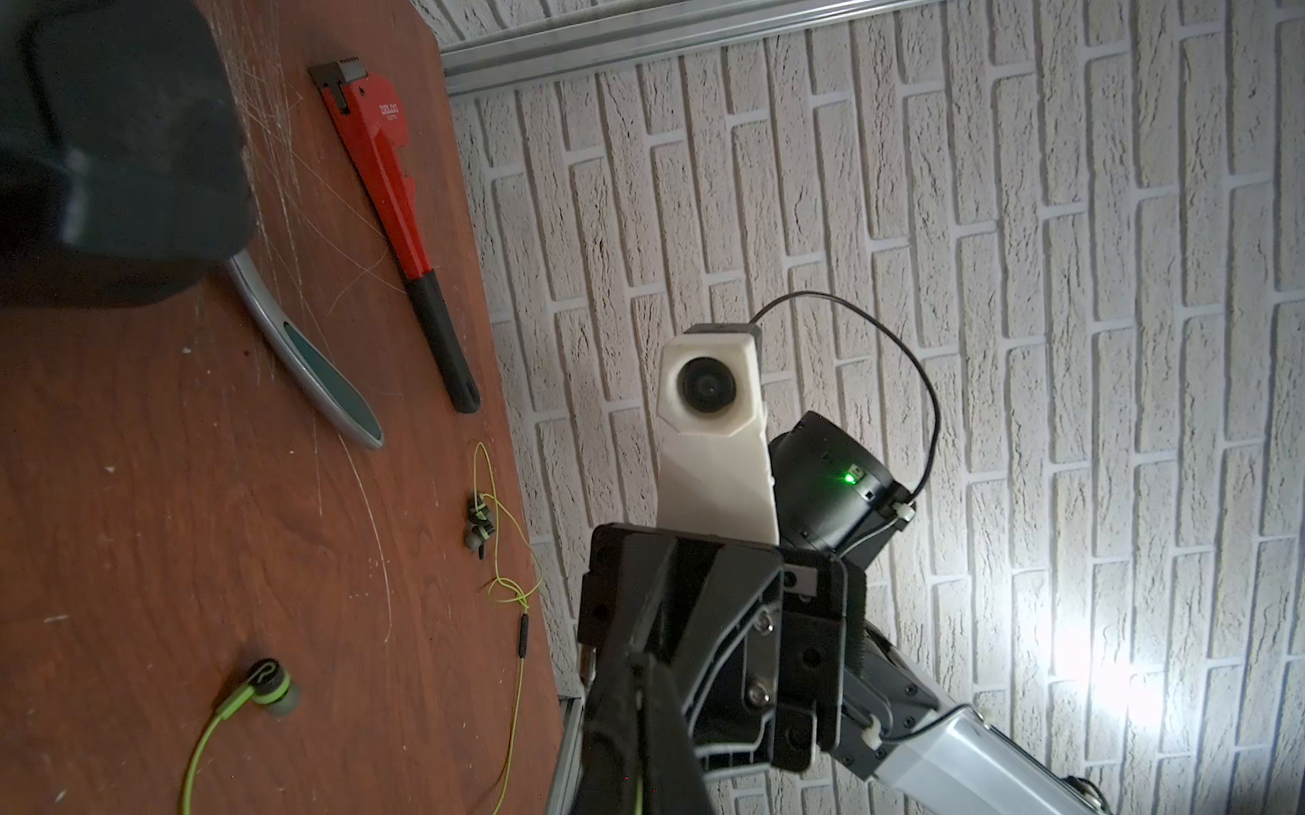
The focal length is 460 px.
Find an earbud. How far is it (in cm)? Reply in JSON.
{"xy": [265, 686], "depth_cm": 17.3}
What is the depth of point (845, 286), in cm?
51.5
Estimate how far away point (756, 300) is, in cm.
52.0
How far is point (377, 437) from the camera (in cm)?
24.9
